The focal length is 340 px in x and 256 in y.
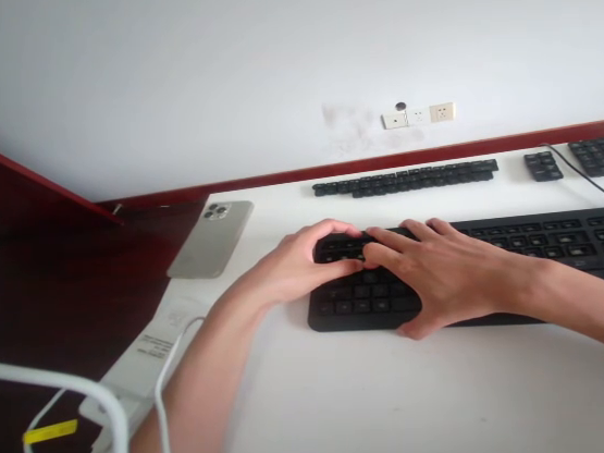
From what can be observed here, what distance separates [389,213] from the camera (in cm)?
41.4

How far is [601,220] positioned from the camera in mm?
295

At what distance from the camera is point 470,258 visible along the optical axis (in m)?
0.253

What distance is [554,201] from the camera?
337mm

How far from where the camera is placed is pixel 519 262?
23.1 centimetres

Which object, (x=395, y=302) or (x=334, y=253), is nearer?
(x=395, y=302)

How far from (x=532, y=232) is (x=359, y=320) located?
0.712 feet

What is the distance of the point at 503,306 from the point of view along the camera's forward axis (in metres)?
0.228

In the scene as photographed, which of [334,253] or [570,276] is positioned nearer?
[570,276]

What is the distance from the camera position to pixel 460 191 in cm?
40.2

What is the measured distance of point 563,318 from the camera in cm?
20.2

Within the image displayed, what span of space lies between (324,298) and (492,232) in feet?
0.674

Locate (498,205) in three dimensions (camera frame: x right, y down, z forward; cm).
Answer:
(22.9, -3.2, 35.9)

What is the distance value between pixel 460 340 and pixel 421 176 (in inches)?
10.71

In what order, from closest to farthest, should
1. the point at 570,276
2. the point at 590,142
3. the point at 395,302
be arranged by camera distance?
the point at 570,276 → the point at 395,302 → the point at 590,142

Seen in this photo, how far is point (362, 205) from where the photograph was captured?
1.470 ft

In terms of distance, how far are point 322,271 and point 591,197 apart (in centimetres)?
31.9

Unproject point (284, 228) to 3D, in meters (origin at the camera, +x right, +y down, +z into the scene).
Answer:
(-0.022, 0.003, 0.474)

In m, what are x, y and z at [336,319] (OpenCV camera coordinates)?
(0.036, 0.124, 0.345)

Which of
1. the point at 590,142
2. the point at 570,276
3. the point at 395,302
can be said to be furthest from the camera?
the point at 590,142

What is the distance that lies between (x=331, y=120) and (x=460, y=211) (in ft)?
3.331

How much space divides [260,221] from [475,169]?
316 mm

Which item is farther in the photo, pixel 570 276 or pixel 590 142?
pixel 590 142
